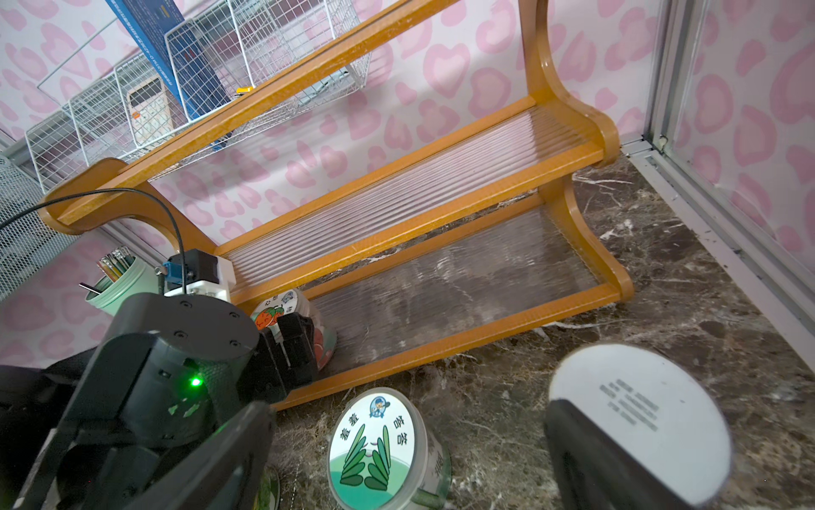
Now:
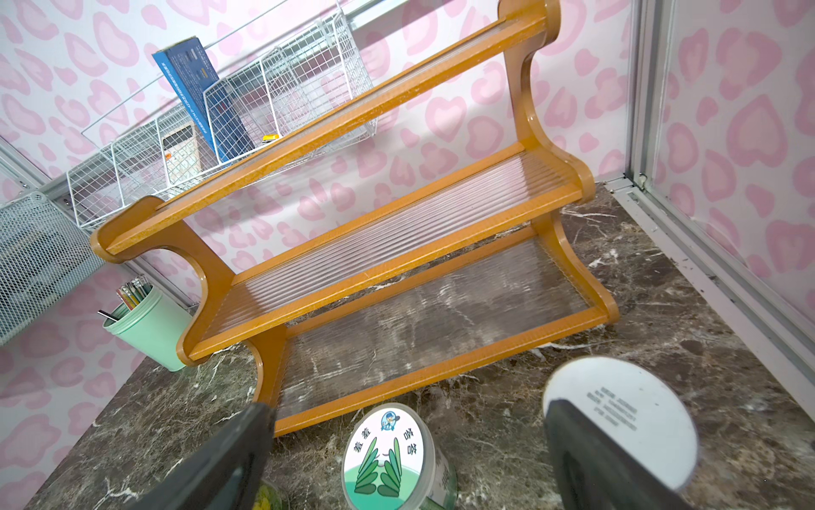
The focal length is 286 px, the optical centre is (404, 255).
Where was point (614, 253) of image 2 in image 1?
[629, 223]
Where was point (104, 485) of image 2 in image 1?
hidden
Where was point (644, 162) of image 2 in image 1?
[667, 121]
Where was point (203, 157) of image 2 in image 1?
[175, 115]
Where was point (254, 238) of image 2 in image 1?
[241, 207]
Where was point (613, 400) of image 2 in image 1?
[630, 394]
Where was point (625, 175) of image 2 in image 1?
[644, 137]
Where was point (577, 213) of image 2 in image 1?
[588, 180]
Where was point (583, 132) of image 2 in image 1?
[601, 86]
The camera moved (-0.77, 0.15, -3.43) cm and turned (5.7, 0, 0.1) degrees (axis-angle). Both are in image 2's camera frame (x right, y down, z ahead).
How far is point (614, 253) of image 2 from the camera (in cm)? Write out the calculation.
Same point in image 1: (629, 223)
Lens distortion: small
Without the rotation = (629, 223) rotated by (-5.7, 0, -0.1) degrees = (628, 251)
Parallax in x = 628 - 614 = 14 px
Pixels from centre = 628 - 404 = 224 px
Depth = (focal length · move right - pixels from centre · move ahead) / parallax = (286 · (-0.77) - 224 · (-3.43)) / 14 = (-220.22 - (-768.32)) / 14 = 548.1 / 14 = 39.1 cm
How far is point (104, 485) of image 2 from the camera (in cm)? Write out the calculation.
Same point in image 1: hidden, so can't triangulate
Depth ≈ 48.0 cm
